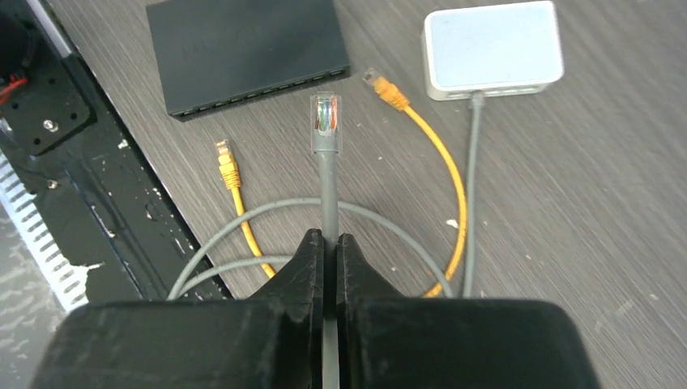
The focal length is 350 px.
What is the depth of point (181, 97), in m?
0.292
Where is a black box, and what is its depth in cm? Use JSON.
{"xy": [244, 50], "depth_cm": 29.3}
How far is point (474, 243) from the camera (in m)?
0.294
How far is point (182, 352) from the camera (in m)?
0.031
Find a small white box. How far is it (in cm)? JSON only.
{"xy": [492, 53], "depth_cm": 27.9}
